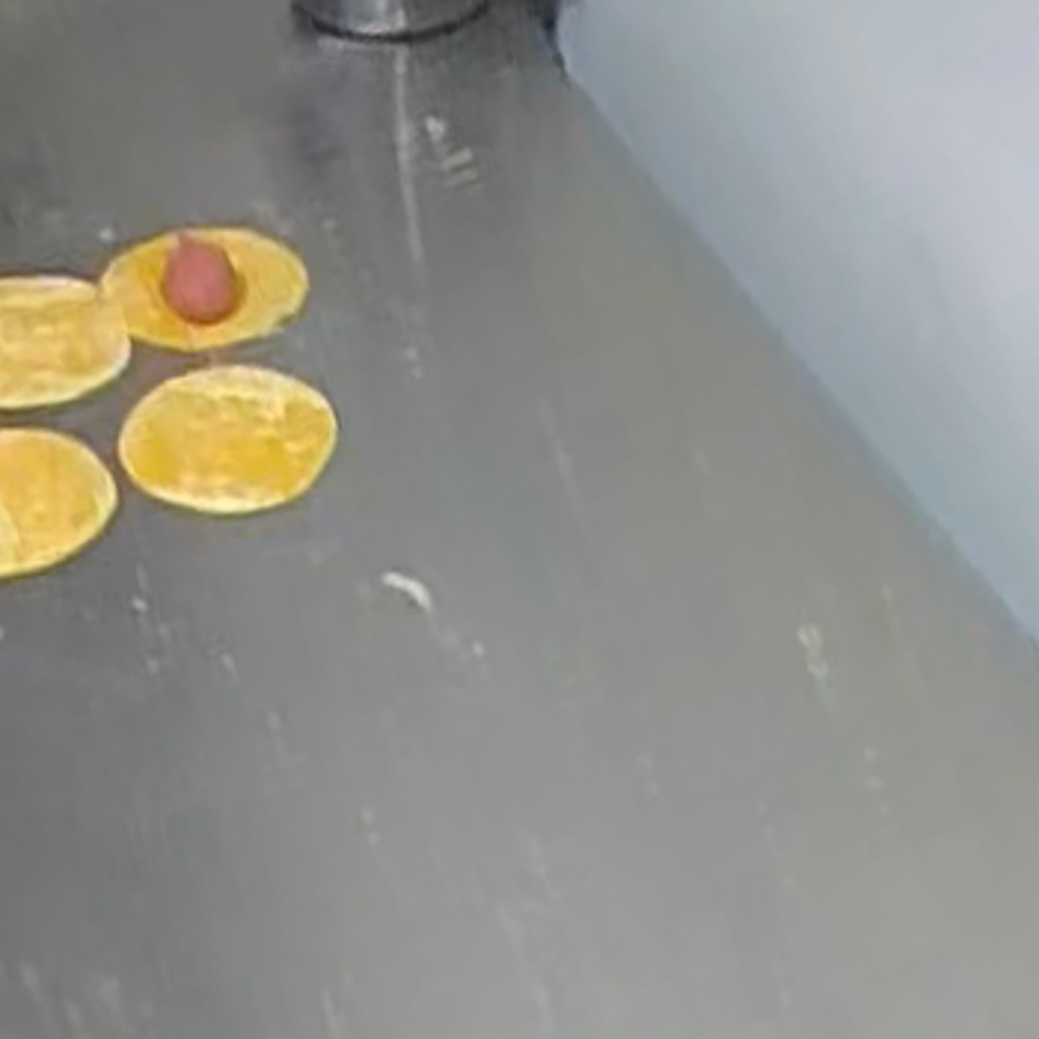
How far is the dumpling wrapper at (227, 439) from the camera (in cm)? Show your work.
Opposite edges: (116, 443), (338, 442)
Actual size ≈ 8.7 cm
Apparent size = √((338 - 116)² + (443 - 442)²) = 222 px
Focal length ≈ 2070 px
Depth = focal length · actual size / apparent size = 2070 · 8.7 / 222 = 81.1 cm
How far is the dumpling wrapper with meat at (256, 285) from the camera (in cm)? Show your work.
Opposite edges: (116, 309), (304, 262)
Actual size ≈ 8.4 cm
Apparent size = √((304 - 116)² + (309 - 262)²) = 194 px
Depth = focal length · actual size / apparent size = 2070 · 8.4 / 194 = 89.6 cm
